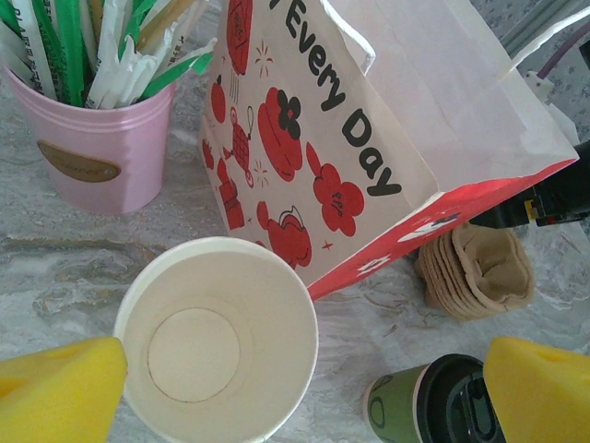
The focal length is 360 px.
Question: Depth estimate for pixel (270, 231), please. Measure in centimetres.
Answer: I'd say 28.1cm.

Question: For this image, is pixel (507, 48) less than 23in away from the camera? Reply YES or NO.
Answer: NO

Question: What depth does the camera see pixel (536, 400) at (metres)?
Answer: About 0.074m.

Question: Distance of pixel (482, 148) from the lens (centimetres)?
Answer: It's roughly 23.4cm from the lens.

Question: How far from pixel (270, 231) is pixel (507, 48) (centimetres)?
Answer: About 82.3cm.

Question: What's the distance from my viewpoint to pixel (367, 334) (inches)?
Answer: Estimated at 15.8in.

